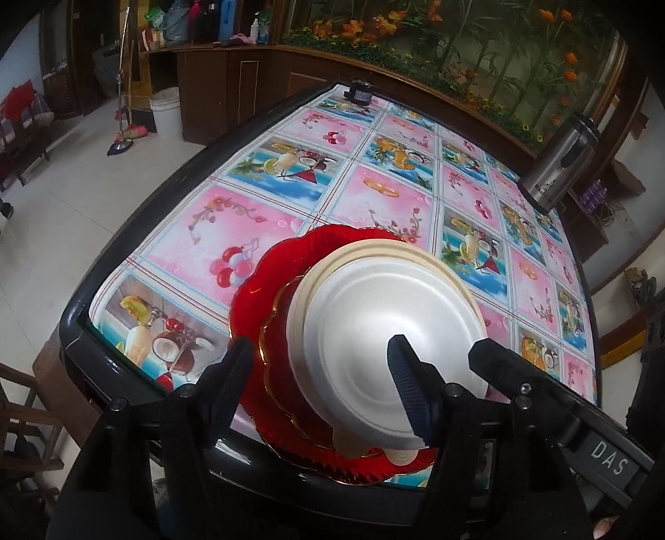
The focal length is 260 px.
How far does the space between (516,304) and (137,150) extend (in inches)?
86.31

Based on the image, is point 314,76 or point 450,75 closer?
point 450,75

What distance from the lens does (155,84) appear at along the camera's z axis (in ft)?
4.060

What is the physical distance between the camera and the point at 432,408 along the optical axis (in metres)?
0.069

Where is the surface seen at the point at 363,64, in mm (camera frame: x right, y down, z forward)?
(221, -1049, 960)

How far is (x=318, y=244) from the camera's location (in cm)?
21.1

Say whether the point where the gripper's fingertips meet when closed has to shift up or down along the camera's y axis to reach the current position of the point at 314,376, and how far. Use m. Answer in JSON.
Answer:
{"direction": "down", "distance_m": 0.023}

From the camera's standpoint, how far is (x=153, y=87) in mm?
1244

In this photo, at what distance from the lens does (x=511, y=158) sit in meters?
1.028

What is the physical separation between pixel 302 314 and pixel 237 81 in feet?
5.088

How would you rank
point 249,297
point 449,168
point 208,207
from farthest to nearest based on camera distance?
1. point 449,168
2. point 208,207
3. point 249,297

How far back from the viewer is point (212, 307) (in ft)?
0.679

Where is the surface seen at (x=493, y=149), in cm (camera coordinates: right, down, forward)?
(95.3, -67.3, 104.6)

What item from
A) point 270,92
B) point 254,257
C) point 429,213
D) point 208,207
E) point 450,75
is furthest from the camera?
point 270,92

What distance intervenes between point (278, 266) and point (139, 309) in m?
0.134

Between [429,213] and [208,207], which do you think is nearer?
[208,207]

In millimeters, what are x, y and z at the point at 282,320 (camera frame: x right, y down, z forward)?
(-28, 35, 186)

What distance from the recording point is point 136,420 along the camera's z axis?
0.060 meters

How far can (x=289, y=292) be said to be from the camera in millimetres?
198

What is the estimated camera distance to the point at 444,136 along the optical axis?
20.96 inches

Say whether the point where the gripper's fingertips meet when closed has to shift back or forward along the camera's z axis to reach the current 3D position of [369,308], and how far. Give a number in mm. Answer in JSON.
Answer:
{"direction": "forward", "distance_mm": 49}

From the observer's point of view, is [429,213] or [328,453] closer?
[328,453]

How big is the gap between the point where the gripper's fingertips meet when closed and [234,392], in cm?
5.5

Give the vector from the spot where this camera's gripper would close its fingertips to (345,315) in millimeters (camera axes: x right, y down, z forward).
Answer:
(18, -6, 39)

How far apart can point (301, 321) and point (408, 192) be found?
0.943 ft

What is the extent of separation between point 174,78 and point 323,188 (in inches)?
78.81

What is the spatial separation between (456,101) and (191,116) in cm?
160.7
